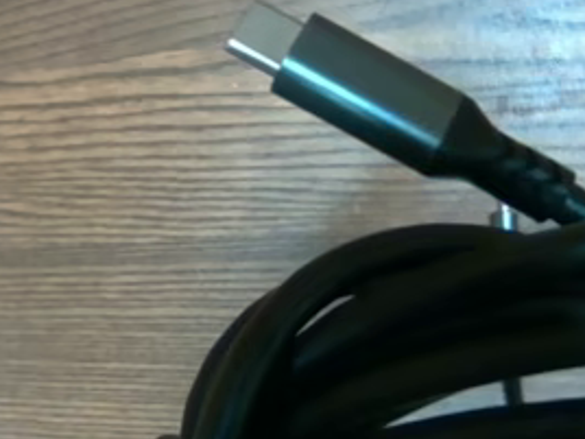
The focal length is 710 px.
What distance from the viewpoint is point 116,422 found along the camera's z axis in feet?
0.967

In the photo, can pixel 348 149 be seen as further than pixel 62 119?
No

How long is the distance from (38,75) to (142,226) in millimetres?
76

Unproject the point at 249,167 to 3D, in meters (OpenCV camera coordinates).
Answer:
(-0.017, -0.020, 0.271)

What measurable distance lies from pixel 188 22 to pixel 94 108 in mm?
51

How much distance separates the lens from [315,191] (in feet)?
0.877

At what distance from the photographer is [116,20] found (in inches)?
10.85

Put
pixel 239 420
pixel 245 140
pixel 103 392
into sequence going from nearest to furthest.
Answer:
pixel 239 420
pixel 245 140
pixel 103 392

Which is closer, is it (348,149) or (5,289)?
(348,149)

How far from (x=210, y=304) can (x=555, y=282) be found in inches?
7.95

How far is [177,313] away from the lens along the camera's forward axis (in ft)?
0.930

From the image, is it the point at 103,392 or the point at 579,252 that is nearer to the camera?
the point at 579,252

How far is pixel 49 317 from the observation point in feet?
0.970

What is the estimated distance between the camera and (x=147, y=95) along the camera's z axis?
276 millimetres

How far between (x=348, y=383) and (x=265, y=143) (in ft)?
0.610

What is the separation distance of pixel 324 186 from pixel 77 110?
0.105 metres

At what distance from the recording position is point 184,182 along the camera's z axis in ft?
0.909

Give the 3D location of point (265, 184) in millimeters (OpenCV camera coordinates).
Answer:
(-11, -13, 271)

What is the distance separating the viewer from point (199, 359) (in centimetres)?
28.3

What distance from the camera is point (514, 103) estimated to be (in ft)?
0.822

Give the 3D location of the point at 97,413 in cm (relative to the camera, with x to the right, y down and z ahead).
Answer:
(-8.3, 8.3, 29.6)

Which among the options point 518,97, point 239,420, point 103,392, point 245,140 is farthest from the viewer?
point 103,392

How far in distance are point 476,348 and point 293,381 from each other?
0.077 ft
